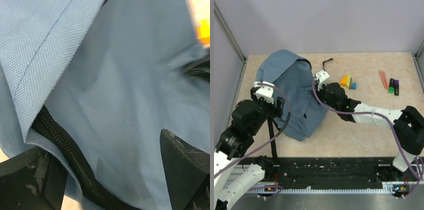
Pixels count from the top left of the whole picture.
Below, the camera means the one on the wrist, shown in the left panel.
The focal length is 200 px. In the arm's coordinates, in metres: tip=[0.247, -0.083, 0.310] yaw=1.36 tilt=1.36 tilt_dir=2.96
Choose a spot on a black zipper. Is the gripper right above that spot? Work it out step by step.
Black zipper: pixel (65, 151)
Where the gripper would land: (139, 184)
Error right in the image ≈ -0.022 m
Error up in the image ≈ -0.023 m (measured parallel to the ground, though from here the point appears above the landing spot)
Image right, in the arm's axes = (cos(yaw), sin(yaw)) = (cos(1.36), sin(1.36)) = (0.209, 0.978)
Image up, in the arm's axes = (-sin(yaw), cos(yaw)) = (-0.978, 0.209)
Move = error right × image right + error up × image up = -0.022 × (0.209, 0.978) + (-0.023) × (-0.978, 0.209) = (0.018, -0.026) m
Target = tip + move = (0.247, -0.083) + (0.018, -0.026) = (0.265, -0.109) m
Length of the move = √(0.018² + (-0.026)²) = 0.032 m
Lined up (within 0.02 m)? 0.032 ≥ 0.02, so no
